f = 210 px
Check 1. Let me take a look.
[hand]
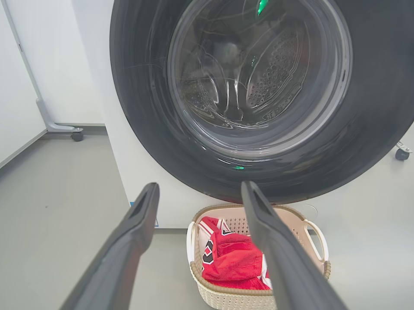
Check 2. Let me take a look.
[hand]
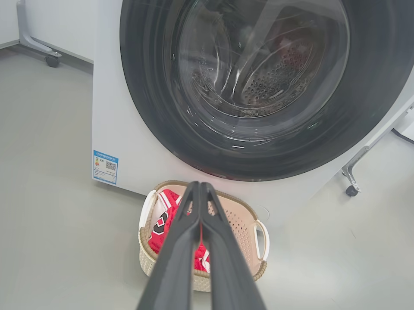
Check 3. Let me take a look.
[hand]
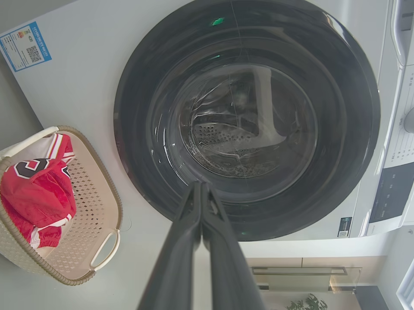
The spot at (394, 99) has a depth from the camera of 15.0 inches.
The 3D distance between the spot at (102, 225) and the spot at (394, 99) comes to 23.3 inches.
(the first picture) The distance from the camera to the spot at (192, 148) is 18.3 inches.
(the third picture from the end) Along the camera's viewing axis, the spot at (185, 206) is 22.3 inches out.
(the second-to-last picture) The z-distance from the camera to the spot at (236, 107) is 17.6 inches.
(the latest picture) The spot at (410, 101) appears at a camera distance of 15.1 inches.
